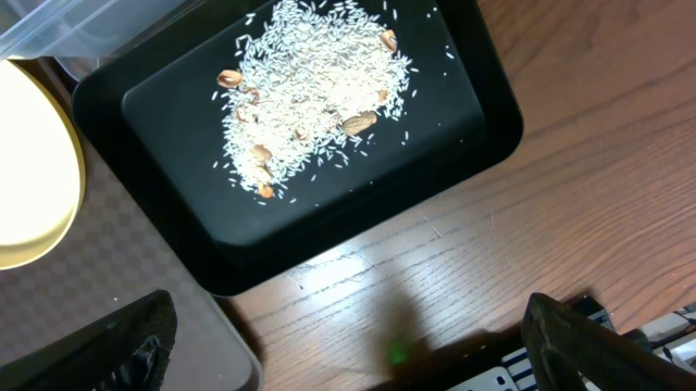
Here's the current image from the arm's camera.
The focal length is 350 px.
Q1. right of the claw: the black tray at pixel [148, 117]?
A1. No.

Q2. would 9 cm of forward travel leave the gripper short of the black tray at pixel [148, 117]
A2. Yes.

